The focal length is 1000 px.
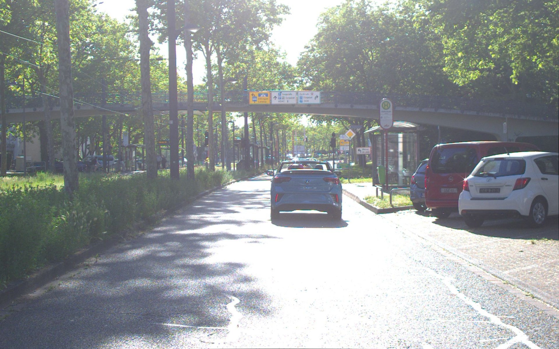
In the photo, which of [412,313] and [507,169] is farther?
[507,169]

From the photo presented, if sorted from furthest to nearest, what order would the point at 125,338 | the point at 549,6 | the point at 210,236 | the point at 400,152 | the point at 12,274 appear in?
the point at 400,152 → the point at 549,6 → the point at 210,236 → the point at 12,274 → the point at 125,338

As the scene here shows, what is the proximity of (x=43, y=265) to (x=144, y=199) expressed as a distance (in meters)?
9.77

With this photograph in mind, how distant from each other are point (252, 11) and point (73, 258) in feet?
139

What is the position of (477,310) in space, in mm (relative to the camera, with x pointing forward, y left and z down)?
(10163, -2030, 1412)

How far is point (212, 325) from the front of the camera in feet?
30.3

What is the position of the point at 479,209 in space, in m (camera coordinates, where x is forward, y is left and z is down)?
(20.10, -4.08, 0.77)

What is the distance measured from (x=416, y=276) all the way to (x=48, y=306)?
5.09 metres

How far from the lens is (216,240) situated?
60.6 ft

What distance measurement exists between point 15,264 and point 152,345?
370 cm

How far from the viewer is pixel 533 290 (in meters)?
11.6

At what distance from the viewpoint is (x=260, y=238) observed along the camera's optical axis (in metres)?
18.8

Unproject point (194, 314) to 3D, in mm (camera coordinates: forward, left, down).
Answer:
(9692, 813, 1386)

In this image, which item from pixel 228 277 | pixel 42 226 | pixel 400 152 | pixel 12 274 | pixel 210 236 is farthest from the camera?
pixel 400 152

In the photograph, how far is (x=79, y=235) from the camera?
1397 cm

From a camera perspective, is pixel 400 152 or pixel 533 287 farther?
pixel 400 152

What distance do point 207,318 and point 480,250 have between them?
8002 mm

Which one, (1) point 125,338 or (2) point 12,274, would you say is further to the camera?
(2) point 12,274

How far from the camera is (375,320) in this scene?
955cm

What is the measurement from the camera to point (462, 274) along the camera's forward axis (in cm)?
1338

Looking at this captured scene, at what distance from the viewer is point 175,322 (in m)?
9.27

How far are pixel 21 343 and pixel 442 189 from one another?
16421mm

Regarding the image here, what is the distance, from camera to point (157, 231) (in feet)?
65.4
